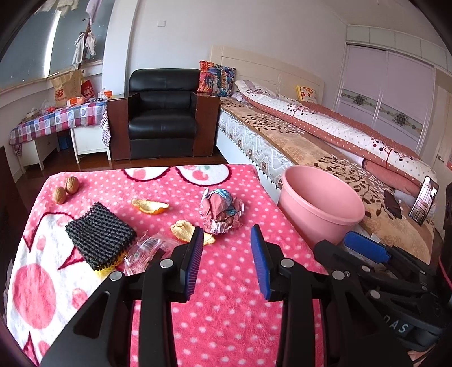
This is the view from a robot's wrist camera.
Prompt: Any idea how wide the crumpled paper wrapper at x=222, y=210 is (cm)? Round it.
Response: 7 cm

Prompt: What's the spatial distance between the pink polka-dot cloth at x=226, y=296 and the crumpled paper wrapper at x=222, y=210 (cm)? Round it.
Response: 13 cm

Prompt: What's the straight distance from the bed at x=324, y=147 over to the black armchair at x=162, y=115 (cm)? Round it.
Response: 120 cm

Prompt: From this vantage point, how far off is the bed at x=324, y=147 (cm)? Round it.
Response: 69 cm

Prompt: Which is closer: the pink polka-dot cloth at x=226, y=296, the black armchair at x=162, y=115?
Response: the pink polka-dot cloth

